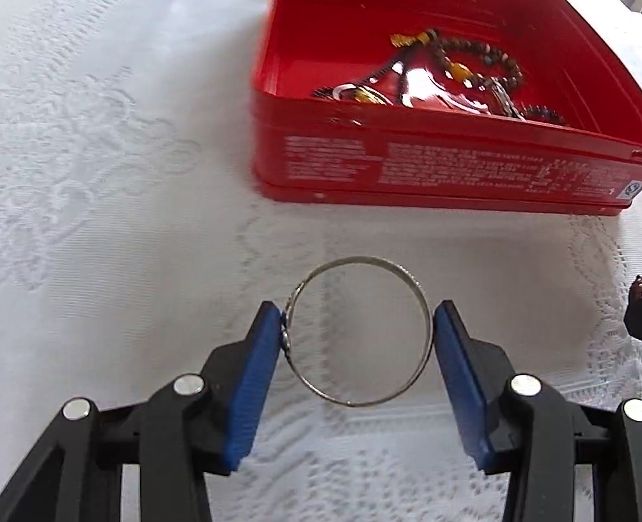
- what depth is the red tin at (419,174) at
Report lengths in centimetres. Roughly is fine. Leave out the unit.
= 18
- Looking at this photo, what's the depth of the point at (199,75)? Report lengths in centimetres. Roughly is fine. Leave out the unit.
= 24
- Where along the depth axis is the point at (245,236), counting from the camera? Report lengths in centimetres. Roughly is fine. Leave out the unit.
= 19
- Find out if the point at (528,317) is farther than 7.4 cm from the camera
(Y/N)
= Y
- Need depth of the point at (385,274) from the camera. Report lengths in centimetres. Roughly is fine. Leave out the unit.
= 19
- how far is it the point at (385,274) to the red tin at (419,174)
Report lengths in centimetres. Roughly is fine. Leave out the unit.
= 5
